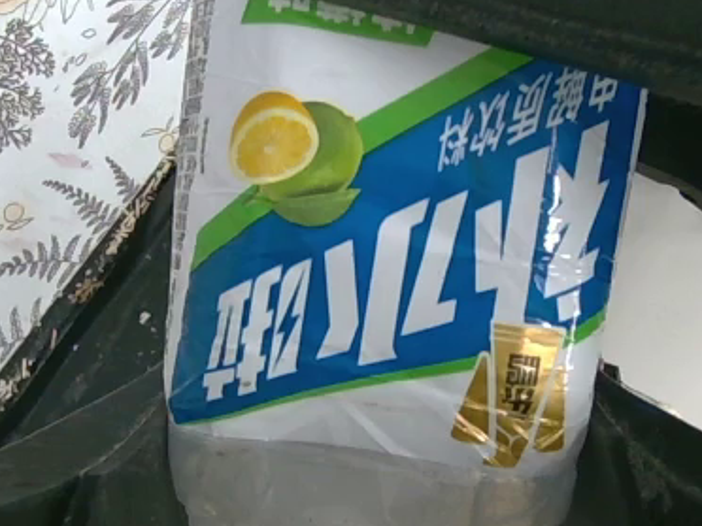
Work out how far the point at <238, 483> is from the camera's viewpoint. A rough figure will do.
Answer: Maybe 10 cm.
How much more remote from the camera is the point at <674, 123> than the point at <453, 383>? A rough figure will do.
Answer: The point at <674, 123> sits 5 cm further back.
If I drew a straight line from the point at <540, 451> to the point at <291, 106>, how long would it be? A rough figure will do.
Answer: About 5 cm, straight-line.
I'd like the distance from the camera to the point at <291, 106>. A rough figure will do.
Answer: About 9 cm from the camera.
